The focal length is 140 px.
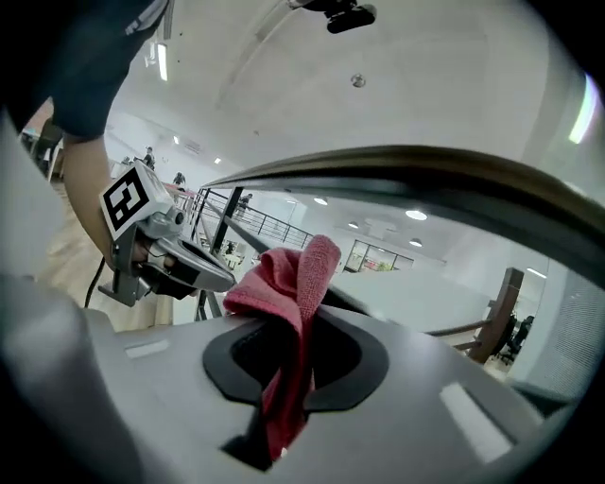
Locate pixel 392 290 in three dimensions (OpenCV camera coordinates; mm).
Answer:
(905, 548, 1234)

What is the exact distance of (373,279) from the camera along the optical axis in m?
1.405

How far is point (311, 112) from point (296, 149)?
1.846 meters

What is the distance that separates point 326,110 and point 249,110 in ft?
6.886

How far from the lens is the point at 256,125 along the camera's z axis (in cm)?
358.9

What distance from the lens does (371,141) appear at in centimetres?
294.7

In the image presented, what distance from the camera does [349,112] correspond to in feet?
7.857

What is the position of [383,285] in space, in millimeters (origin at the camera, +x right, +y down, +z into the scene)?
(839, 519, 1314)

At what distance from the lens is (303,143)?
4156mm

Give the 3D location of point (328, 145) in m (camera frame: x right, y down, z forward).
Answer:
(0.792, -2.711, 3.817)

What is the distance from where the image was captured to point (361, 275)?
1.515m

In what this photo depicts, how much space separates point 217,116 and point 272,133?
179.7 cm

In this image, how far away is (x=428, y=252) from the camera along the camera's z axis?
15.690 feet

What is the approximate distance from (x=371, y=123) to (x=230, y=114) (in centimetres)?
375.1

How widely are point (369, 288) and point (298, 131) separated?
4329 millimetres

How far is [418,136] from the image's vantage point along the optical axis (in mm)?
2062

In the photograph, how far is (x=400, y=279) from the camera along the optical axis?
48.10 inches
